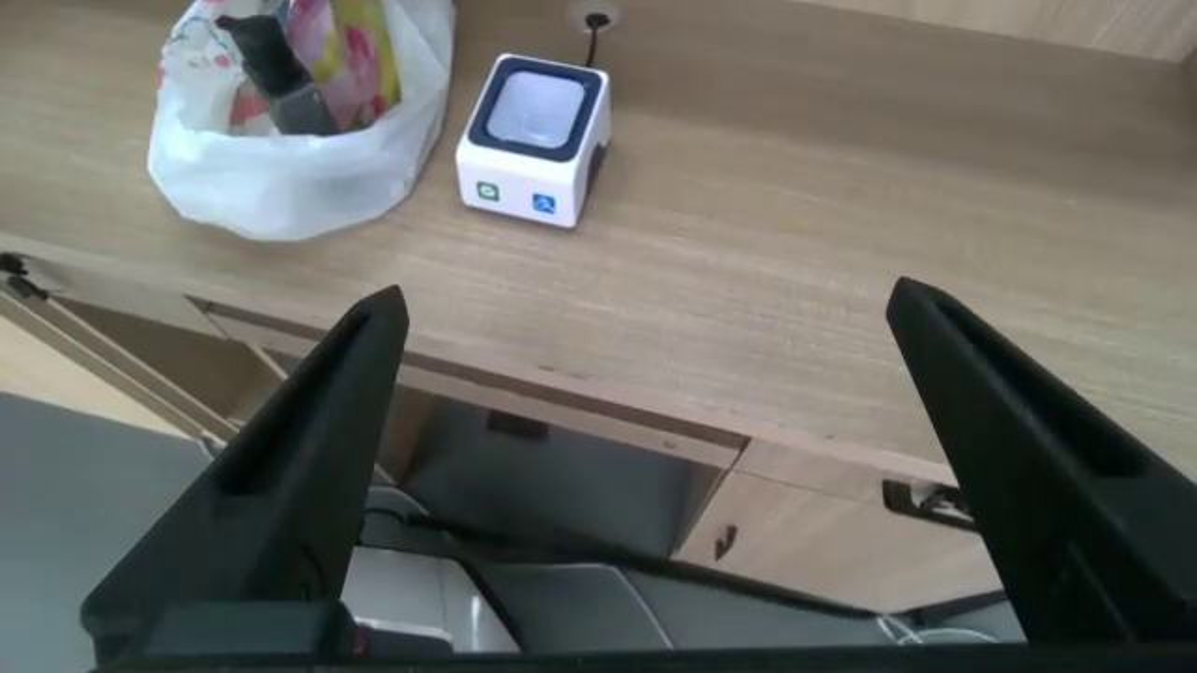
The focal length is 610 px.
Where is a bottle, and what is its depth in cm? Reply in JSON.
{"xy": [302, 114], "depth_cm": 42.4}
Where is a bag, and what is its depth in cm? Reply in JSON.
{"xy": [281, 187], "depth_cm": 43.0}
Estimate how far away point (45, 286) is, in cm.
58.3
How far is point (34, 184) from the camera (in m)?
0.483
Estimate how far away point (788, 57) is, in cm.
58.8
